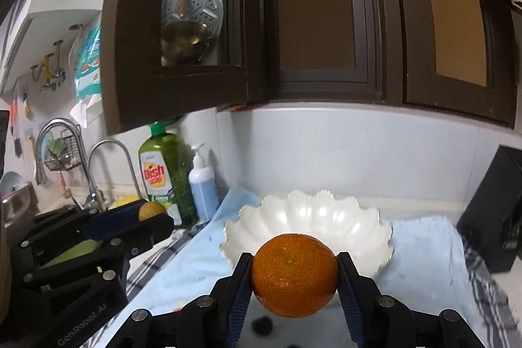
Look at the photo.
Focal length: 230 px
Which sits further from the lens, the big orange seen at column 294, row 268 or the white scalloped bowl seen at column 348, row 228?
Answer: the white scalloped bowl
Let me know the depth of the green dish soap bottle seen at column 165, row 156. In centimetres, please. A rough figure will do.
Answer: 42 centimetres
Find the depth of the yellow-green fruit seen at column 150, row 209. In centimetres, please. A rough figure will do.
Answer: 14 centimetres
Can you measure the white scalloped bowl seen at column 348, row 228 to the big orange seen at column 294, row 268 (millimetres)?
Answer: 366 millimetres
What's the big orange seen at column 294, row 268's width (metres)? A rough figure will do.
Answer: 0.04 metres
